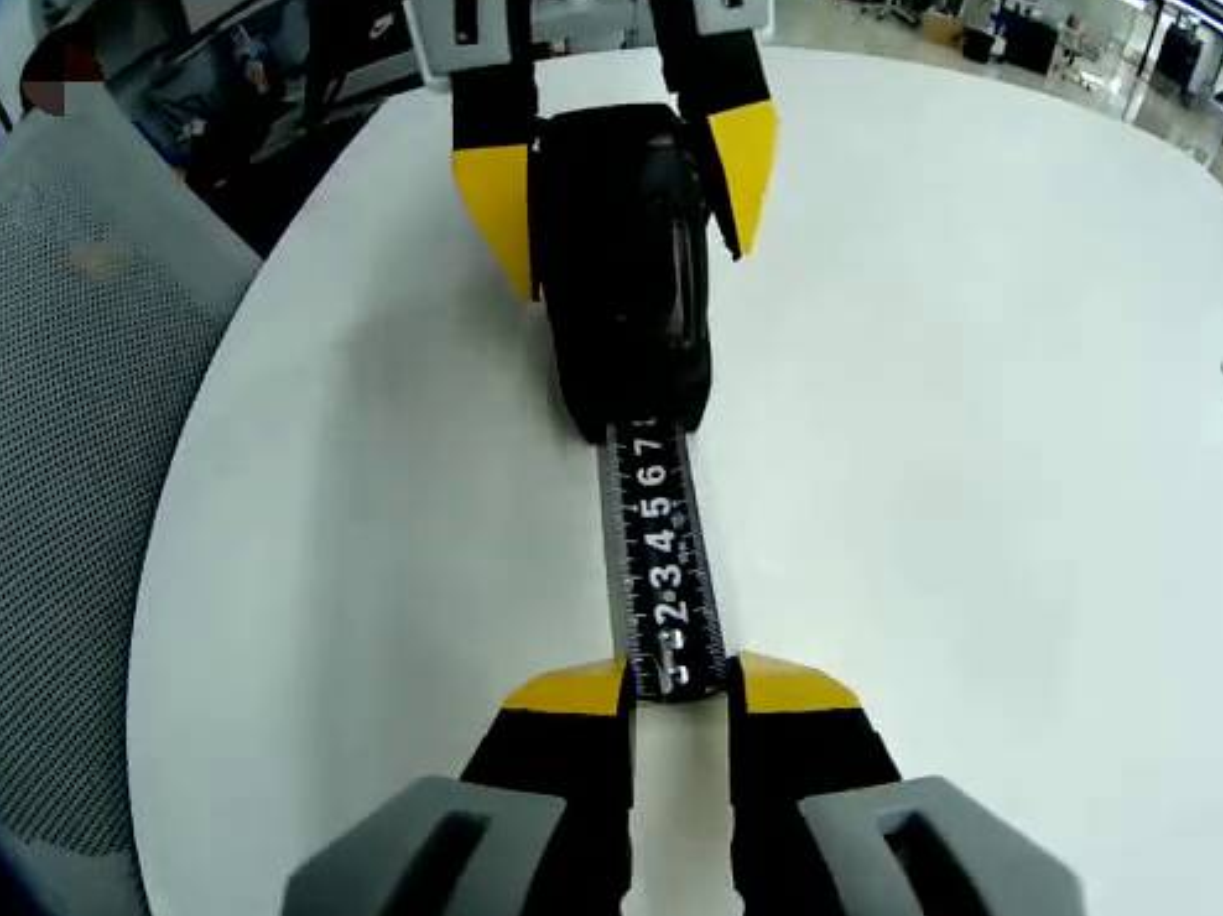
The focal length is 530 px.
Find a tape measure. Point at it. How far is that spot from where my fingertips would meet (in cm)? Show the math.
Where the fingertips would meet: at (680, 655), depth ≈ 12.5 cm
Tape measure: at (659, 573), depth ≈ 12.7 cm
Forward = object depth − fingertip depth = 12.7 − 12.5 = 0.2 cm
Right of the fingertips ≈ -0.5 cm
Down from the fingertips ≈ -2.2 cm
Total distance = √(forward² + right² + down²) = √(0.2² + (-0.5)² + (-2.2)²) = 2.3 cm
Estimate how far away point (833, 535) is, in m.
0.146
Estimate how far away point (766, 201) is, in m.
0.245
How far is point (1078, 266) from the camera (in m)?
0.228
